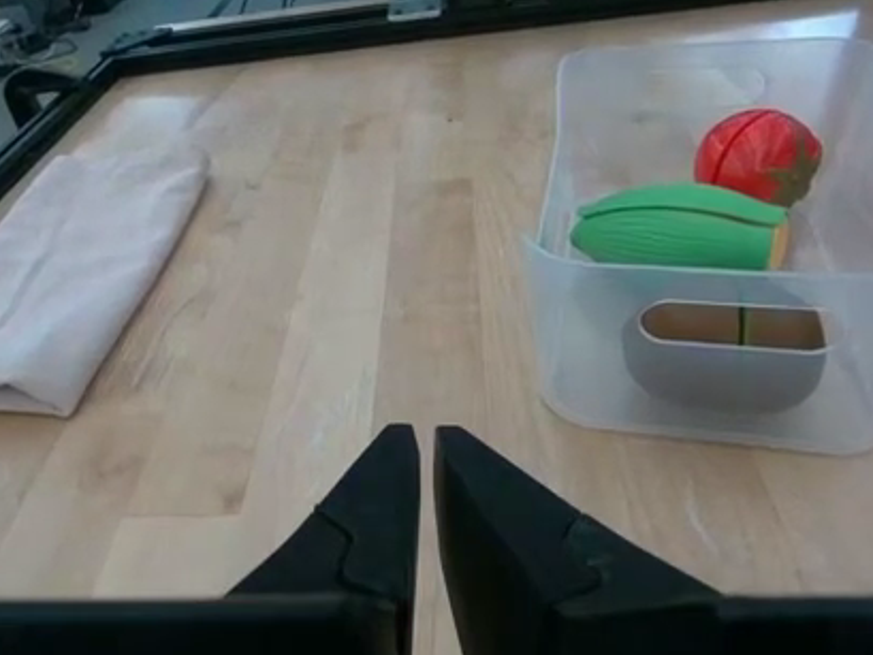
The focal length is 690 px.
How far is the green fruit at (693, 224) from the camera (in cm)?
28.0
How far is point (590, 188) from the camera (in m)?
0.399
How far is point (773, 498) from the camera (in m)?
0.232
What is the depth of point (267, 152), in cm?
50.1
